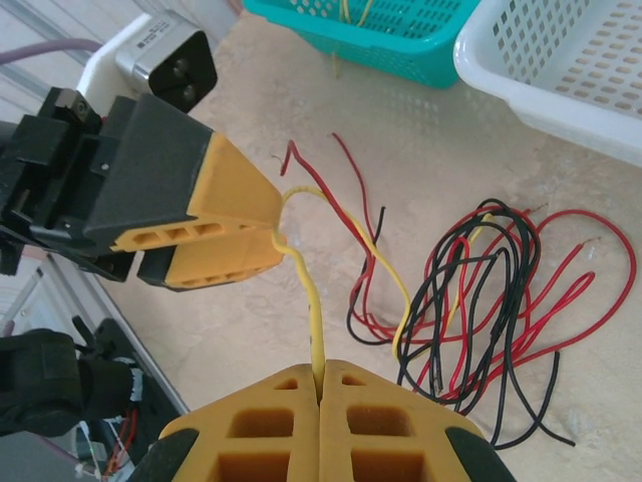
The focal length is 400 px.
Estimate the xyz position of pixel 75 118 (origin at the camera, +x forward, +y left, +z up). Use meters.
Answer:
(0.160, 0.099, 0.049)

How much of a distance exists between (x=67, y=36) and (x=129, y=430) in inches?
19.97

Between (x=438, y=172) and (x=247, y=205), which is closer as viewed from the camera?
(x=247, y=205)

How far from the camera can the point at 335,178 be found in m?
0.424

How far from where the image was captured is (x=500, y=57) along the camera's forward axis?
30.1 centimetres

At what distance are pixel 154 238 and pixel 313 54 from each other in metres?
0.420

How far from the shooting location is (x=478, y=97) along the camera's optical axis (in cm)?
37.6

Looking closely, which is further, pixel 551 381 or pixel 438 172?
pixel 438 172

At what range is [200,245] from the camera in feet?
0.688

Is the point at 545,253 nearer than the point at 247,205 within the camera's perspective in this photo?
No

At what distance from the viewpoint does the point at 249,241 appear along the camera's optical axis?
0.211 m

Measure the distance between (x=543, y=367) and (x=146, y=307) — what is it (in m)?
0.437

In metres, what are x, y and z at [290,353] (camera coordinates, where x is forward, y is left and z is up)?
(0.385, 0.028, -0.112)

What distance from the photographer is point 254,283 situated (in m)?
0.432

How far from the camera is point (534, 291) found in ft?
0.999

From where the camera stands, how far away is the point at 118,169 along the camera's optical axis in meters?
0.142

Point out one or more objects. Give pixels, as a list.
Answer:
- thin pale yellow wire (312, 302)

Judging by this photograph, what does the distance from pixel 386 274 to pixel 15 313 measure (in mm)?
621
